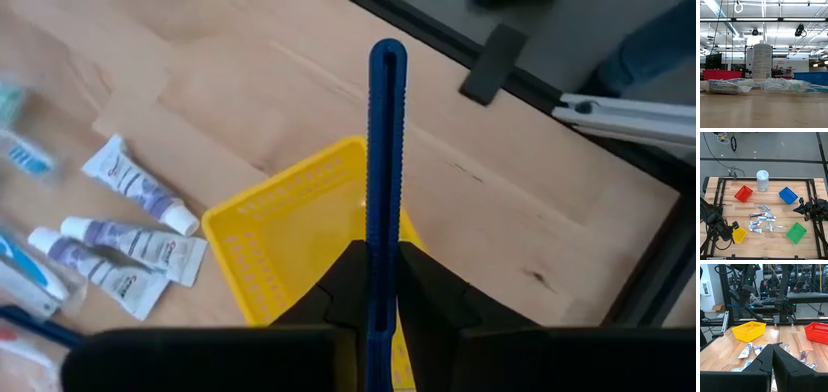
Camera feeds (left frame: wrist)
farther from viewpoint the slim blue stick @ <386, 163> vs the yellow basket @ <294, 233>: the yellow basket
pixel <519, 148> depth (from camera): 26 cm
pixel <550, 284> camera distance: 26 cm
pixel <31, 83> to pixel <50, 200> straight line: 10 cm
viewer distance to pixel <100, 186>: 28 cm
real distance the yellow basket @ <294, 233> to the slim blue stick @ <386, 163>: 18 cm
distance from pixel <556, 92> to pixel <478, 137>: 7 cm
